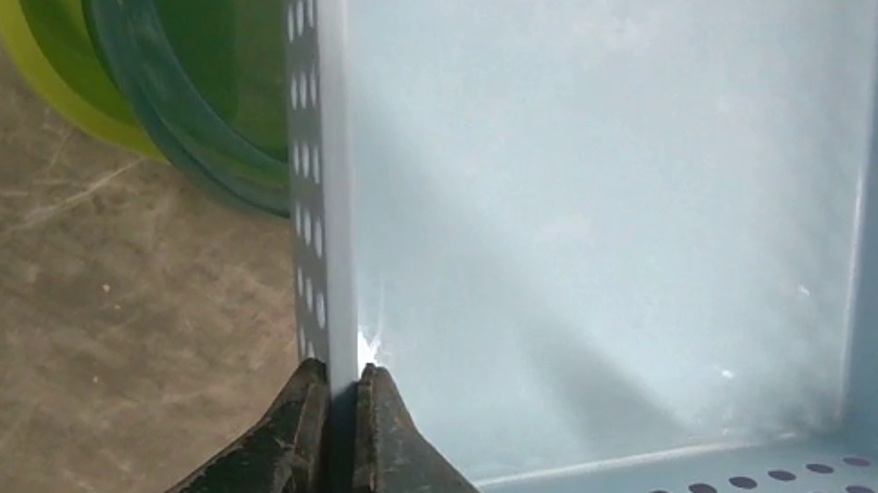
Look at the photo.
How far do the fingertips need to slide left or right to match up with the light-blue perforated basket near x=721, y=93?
Right 11.2 cm.
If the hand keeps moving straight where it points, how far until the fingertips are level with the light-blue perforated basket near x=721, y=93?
About 12.3 cm.
